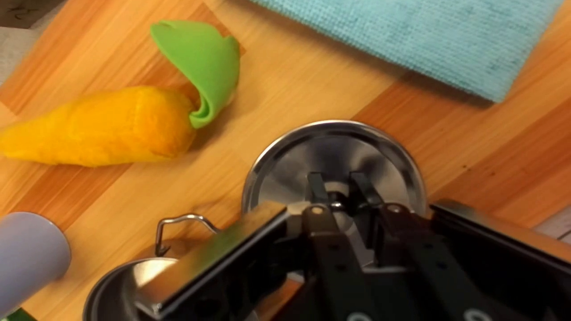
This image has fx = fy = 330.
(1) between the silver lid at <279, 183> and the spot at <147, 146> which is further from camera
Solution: the silver lid at <279, 183>
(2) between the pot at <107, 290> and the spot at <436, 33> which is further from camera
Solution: the pot at <107, 290>
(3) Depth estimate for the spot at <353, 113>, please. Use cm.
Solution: about 16.7 cm
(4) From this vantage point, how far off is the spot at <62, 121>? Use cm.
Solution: about 14.7 cm
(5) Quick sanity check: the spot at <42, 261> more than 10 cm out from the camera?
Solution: yes
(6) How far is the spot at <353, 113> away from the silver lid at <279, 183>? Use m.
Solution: about 0.055 m
